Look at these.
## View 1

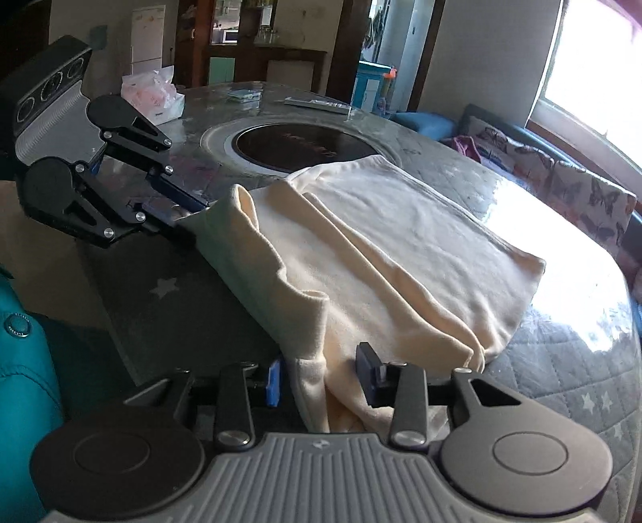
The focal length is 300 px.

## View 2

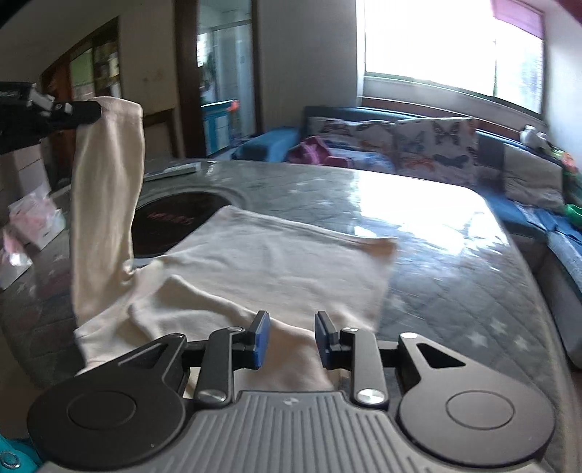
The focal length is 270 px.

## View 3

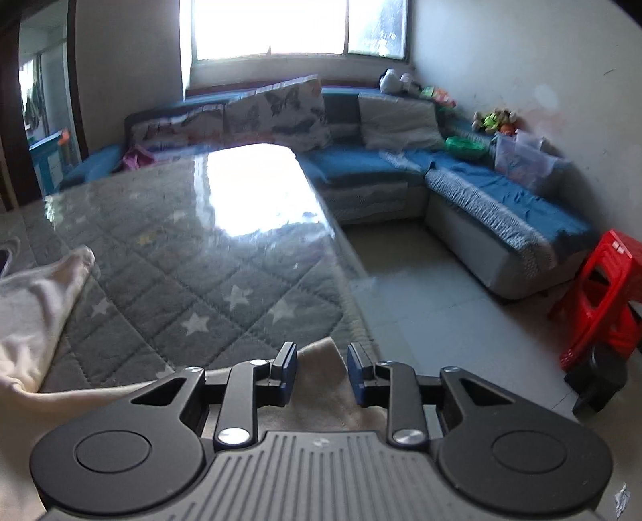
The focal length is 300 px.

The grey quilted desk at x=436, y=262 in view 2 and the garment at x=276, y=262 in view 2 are 21.3 cm apart.
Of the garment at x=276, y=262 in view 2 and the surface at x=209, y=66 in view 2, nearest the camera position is the garment at x=276, y=262 in view 2.
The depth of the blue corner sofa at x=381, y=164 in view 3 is 148.0 cm.
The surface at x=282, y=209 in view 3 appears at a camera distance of 33.6 cm.
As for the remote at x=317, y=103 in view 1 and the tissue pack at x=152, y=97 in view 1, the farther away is the remote.
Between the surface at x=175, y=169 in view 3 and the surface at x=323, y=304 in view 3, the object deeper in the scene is the surface at x=175, y=169 in view 3.
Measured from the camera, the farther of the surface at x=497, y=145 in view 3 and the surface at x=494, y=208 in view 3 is the surface at x=497, y=145 in view 3.
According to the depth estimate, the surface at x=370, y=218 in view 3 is 151.2 cm from the camera.
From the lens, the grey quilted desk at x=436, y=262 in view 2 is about 32.2 cm away.
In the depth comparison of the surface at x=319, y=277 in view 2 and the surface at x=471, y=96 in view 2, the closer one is the surface at x=319, y=277 in view 2.
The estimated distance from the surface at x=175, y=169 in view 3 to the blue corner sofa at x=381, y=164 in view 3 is 123.1 cm.
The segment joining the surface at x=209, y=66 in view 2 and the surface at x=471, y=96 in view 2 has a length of 337.8 cm.
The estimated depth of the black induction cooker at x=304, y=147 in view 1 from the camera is 42.3 cm.
